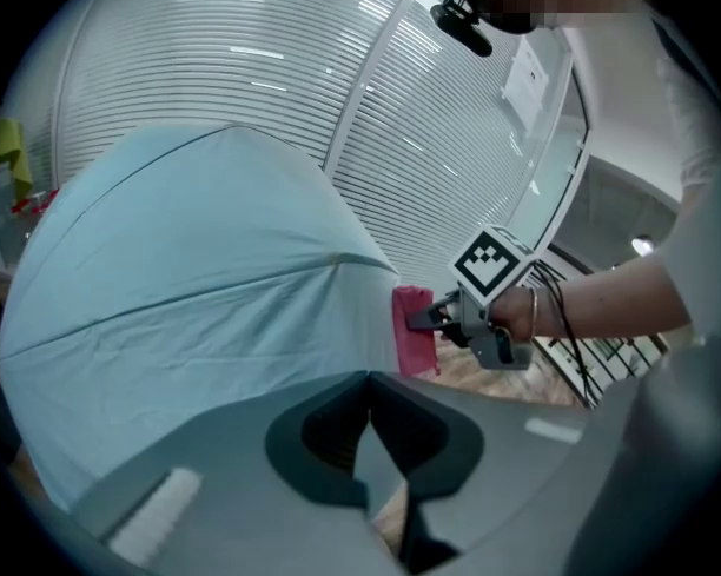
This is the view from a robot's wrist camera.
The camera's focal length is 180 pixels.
From the viewpoint of this shot, is the cloth at x=412, y=337 under 0.2 m away?
no

What's the straight distance from the spot at pixel x=399, y=156 over to the cloth at x=412, y=337?
0.612 m

What distance separates the spot at pixel x=419, y=300 from the spot at pixel x=350, y=178?
0.488 m

From the camera, how far is the spot at pixel x=321, y=140?
0.437 m

What depth does the camera see the spot at pixel x=456, y=139 at?
0.534 m

Can you estimate how far the spot at pixel x=336, y=133 is from the spot at pixel x=456, y=139?
0.496 m

I'd like to know the distance between the spot at pixel x=460, y=170 and the spot at pixel x=321, y=140.
0.592 m

What distance is the spot at pixel x=350, y=178 from the camera at?
0.537 m

